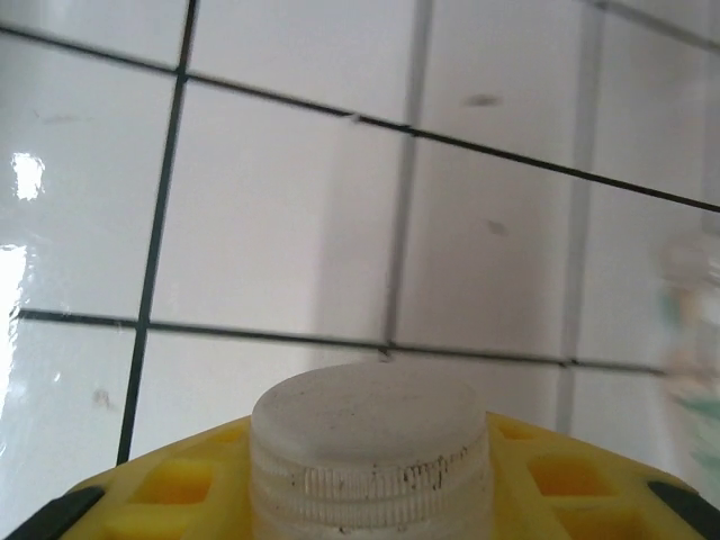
[request] The point at 216,189 is how far from the camera, in millimetres? Answer in JSON.
[reply] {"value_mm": 178}
[request] Tell me the distance from the viewpoint to the point at 395,458. [millimetres] Answer in JSON.
[reply] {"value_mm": 65}
[request] Give the depth of the point at 147,401 relative to the camera. [millimetres] Answer in JSON.
[reply] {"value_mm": 168}
[request] Measure the point at 294,129 to the point at 648,336, straight line. [millimetres] Answer in JSON.
[reply] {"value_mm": 221}
[request] By how much does the camera's distance to the point at 648,336 exceed its distance to the point at 99,153, in millimetres? Answer in JSON.
[reply] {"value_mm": 82}
[request] Along the viewing direction, how far away is the point at 246,246, in millimetres? Answer in JSON.
[reply] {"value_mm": 181}
[request] Tell me how far into the scene the point at 294,129 sits, measured from the camera. [millimetres] Answer in JSON.
[reply] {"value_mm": 189}
